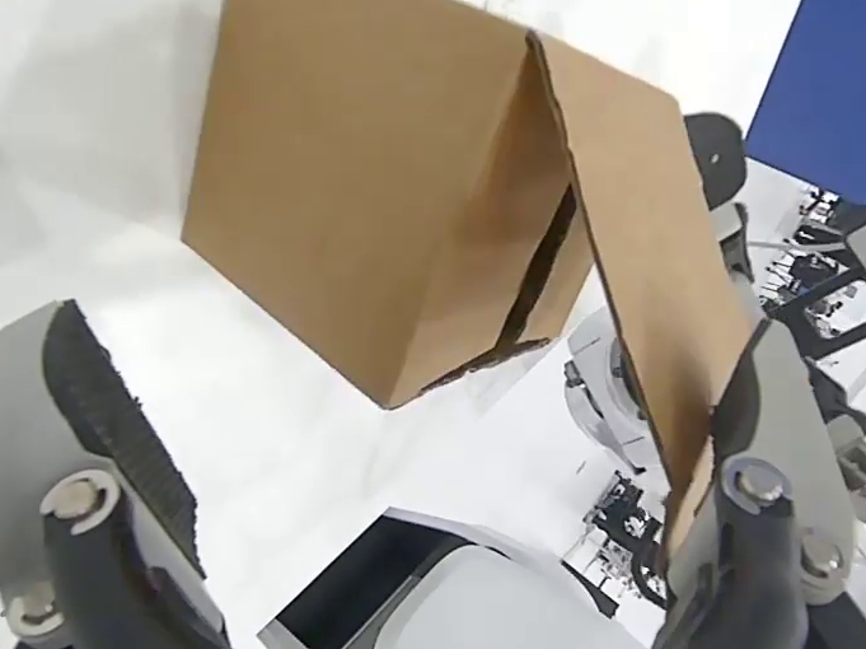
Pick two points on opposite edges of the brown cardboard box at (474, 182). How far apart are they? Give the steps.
Real size ~ 7.9 cm
Edge pixels: (390, 406), (531, 33)
Apparent size = sqrt((531 - 390)**2 + (406 - 33)**2) = 399 px
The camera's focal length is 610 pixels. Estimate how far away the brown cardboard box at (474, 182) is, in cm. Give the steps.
Depth = focal length * real size / apparent size = 610 * 7.9 / 399 = 12.1 cm
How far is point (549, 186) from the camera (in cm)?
13.3
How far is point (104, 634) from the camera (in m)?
0.07
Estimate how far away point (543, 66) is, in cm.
10.6
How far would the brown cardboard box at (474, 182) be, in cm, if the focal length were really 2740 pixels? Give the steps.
Depth = focal length * real size / apparent size = 2740 * 7.9 / 399 = 54.3 cm
